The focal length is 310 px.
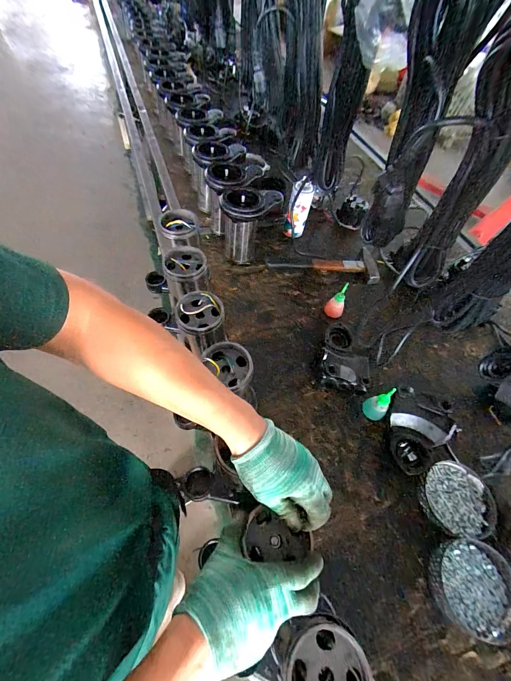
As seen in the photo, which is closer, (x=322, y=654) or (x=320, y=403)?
(x=322, y=654)

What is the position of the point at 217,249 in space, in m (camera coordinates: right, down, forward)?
(-0.115, -0.275, 0.924)

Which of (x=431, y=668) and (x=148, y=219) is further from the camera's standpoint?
(x=148, y=219)

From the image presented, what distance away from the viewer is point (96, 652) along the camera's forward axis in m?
0.246

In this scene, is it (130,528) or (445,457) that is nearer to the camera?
(130,528)

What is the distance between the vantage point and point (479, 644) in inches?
18.95

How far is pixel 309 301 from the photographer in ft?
2.802

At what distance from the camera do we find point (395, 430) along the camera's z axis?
64.9cm

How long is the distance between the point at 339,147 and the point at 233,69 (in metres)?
1.509

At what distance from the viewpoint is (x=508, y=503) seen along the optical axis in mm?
578

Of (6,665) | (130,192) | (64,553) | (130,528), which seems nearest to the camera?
(6,665)

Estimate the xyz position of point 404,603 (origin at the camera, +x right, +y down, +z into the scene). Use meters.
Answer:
(0.245, 0.434, 0.504)

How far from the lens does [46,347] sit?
1.075 ft

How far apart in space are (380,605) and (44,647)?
51.5 cm

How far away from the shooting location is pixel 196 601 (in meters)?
0.297

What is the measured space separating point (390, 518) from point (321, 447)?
0.170 metres

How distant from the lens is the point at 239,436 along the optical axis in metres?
0.351

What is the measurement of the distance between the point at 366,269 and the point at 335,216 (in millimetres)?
318

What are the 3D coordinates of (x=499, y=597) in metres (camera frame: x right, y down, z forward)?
(0.406, 0.428, 0.508)

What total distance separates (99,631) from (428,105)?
0.645 meters

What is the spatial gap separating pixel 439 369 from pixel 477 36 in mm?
650

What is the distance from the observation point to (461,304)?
0.421m

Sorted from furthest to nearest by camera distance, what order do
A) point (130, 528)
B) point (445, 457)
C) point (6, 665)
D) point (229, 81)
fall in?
point (229, 81) > point (445, 457) > point (130, 528) > point (6, 665)
